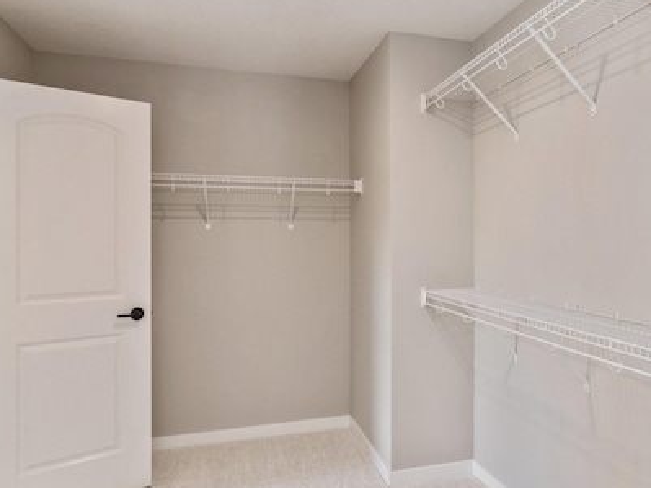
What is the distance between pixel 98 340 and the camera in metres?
2.59

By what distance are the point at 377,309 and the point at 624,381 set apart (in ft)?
4.58

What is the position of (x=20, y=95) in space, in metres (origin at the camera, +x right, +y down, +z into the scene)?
(-1.37, -0.67, 2.40)

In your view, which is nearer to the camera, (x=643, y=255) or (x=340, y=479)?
(x=643, y=255)

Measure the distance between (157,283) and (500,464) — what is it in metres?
2.24

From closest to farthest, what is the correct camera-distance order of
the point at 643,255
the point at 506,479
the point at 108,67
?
the point at 643,255 → the point at 506,479 → the point at 108,67

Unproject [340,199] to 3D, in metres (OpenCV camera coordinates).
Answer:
(0.11, -0.30, 3.37)

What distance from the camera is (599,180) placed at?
1.71m

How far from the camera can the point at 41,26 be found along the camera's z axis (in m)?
2.69

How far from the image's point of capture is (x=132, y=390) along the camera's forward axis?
8.74 feet

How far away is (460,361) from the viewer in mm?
2634

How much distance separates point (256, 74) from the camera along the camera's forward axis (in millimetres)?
3279

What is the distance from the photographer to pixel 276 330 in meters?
3.32

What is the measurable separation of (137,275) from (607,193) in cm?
225

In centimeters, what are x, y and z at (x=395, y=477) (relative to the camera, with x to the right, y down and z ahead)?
(38, 122, 254)

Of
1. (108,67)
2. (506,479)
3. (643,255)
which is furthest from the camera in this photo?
(108,67)

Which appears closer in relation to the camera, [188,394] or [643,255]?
[643,255]

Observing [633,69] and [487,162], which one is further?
[487,162]

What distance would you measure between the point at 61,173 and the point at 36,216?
8.9 inches

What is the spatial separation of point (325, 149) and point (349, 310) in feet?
3.68

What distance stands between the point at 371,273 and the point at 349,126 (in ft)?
3.57

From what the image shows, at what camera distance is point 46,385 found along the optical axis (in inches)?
96.4

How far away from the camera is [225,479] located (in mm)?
2728
